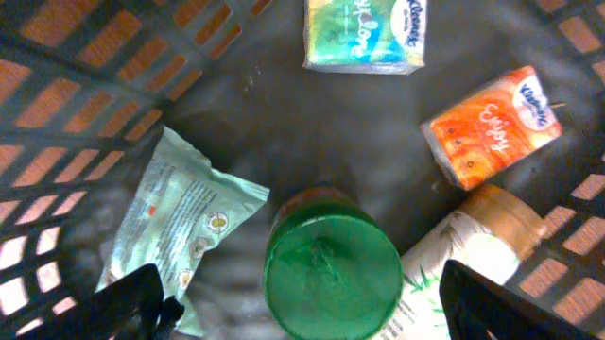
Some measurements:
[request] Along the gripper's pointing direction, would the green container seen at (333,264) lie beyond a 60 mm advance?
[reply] Nope
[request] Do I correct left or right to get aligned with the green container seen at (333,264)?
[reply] Right, no doubt.
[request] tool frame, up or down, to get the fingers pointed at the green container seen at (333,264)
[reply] It's down.
